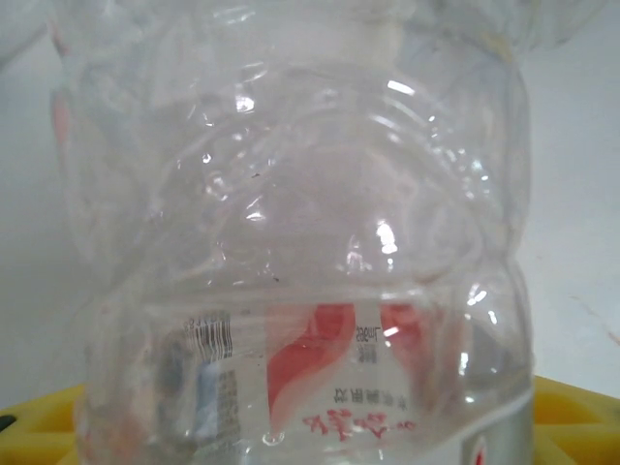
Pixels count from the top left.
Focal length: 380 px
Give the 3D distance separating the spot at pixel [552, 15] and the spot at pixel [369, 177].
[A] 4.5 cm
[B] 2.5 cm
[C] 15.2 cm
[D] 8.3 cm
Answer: [C] 15.2 cm
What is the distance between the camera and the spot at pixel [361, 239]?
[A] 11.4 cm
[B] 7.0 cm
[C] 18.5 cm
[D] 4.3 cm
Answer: [C] 18.5 cm
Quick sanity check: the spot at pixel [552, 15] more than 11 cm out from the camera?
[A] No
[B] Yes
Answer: [B] Yes
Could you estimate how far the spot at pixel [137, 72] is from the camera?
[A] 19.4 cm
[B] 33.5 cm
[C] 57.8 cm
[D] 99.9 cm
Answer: [A] 19.4 cm
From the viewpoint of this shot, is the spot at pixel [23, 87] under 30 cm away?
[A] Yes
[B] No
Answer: [A] Yes
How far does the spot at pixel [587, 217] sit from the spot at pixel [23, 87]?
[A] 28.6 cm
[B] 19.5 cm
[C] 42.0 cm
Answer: [A] 28.6 cm
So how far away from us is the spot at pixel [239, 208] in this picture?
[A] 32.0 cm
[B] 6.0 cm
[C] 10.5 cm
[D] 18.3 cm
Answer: [D] 18.3 cm
